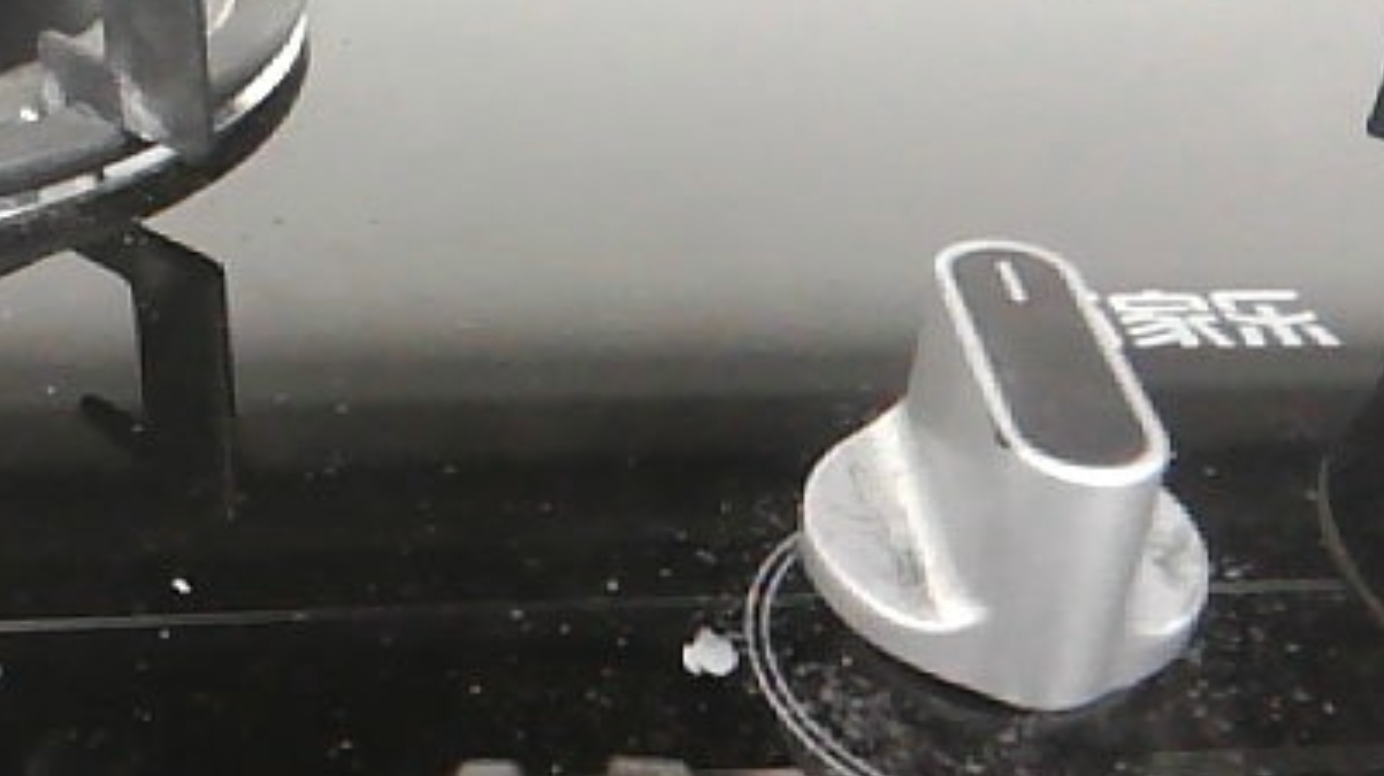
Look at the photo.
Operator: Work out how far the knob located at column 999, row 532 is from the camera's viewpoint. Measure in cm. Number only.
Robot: 16.5
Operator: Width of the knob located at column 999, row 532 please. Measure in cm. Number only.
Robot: 3.8
